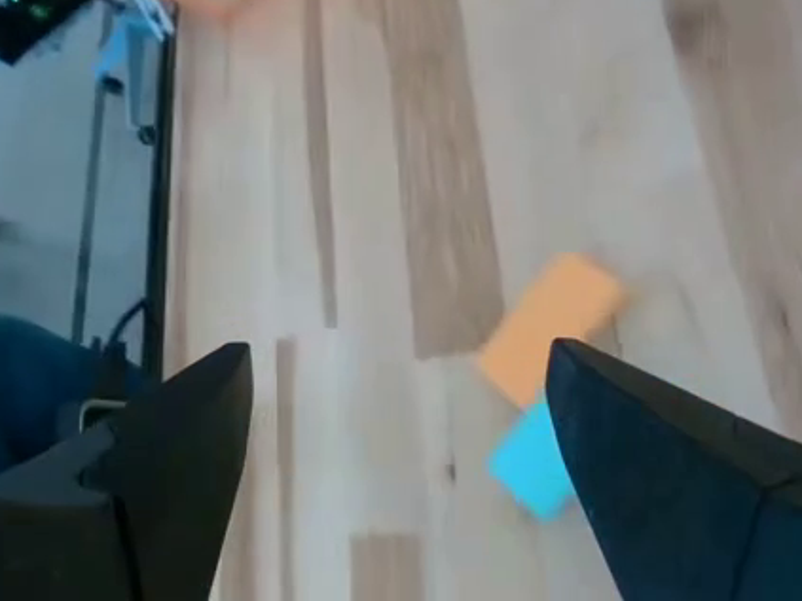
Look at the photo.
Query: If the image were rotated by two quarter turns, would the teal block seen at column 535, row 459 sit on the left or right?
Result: left
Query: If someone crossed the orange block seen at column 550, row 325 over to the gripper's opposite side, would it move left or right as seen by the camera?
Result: left
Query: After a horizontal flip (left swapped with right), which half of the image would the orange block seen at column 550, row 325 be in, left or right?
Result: left
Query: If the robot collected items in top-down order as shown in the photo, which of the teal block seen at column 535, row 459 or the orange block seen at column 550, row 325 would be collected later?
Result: the teal block
